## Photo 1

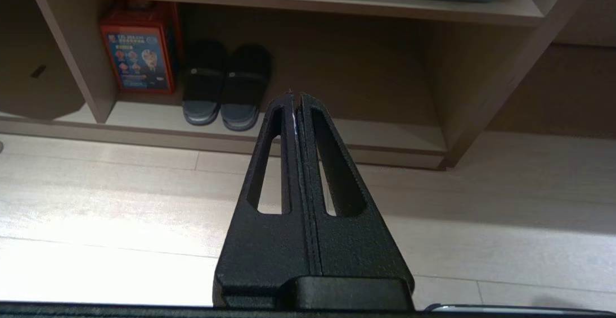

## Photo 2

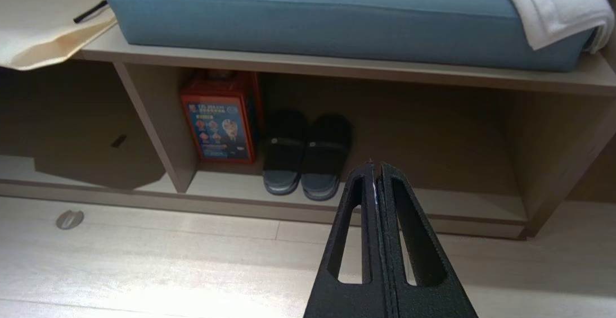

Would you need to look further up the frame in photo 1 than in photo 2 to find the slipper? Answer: yes
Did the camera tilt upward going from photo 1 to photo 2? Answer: yes
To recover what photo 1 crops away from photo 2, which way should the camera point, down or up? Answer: up
